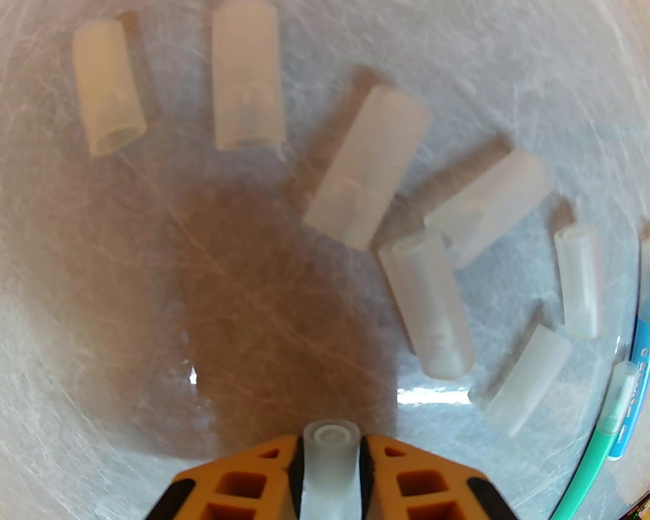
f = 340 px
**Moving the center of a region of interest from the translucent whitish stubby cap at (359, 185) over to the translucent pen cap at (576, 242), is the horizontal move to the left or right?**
right

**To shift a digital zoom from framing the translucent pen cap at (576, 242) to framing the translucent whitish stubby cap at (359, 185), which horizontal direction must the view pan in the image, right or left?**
left

